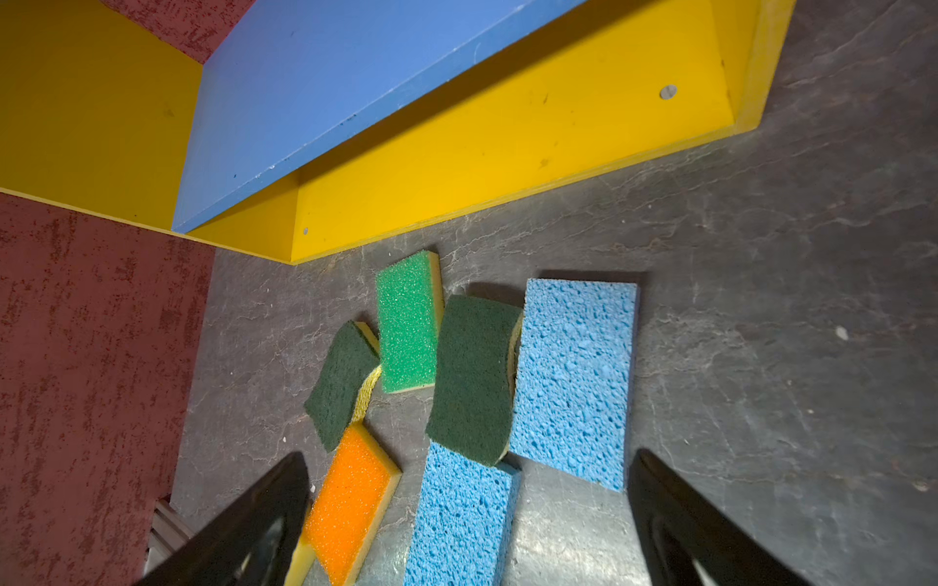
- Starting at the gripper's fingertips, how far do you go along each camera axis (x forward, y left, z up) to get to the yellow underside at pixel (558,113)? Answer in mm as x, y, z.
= (169, -78, 179)
